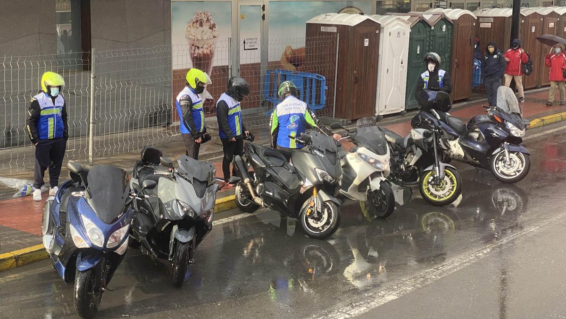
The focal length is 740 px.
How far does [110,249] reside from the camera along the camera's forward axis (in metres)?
6.09

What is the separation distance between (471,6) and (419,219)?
17.1 meters

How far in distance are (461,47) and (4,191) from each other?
489 inches

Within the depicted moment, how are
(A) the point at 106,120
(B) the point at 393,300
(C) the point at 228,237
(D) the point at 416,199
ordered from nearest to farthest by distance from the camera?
(B) the point at 393,300 → (C) the point at 228,237 → (D) the point at 416,199 → (A) the point at 106,120

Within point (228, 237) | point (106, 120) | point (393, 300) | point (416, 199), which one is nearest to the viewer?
point (393, 300)

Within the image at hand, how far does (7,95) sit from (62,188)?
563 centimetres

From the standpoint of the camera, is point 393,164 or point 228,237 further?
point 393,164

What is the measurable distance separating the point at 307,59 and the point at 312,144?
703 centimetres

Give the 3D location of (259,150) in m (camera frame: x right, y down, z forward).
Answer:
(-0.28, -0.11, 8.88)

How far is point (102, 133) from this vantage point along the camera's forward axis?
13.3 metres

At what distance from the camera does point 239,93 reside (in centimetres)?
1002

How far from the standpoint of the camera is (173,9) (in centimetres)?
1464

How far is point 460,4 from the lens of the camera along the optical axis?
24.3 meters

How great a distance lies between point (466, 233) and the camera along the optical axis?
8.86 metres

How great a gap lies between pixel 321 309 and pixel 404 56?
11008mm

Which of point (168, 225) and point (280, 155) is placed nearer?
point (168, 225)

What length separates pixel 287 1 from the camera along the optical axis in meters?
17.4

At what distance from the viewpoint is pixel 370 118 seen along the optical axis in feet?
31.3

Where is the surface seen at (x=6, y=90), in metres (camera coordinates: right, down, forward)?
(-4.42, -1.10, 11.88)

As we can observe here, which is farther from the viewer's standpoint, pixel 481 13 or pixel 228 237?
pixel 481 13

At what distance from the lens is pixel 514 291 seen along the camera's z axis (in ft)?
22.9

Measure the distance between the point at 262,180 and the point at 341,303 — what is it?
247 cm

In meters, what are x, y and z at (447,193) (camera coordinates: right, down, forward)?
(2.20, 0.45, 9.95)
